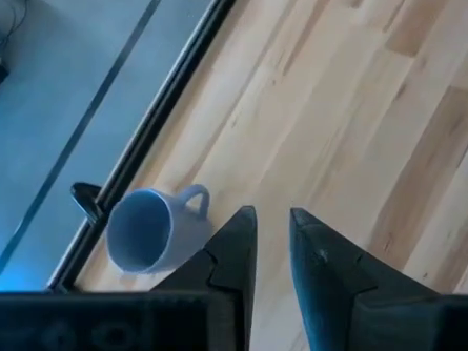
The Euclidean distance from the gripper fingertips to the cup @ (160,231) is 14 in.
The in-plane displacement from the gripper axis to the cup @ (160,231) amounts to 5 in to the left and 7 in down.
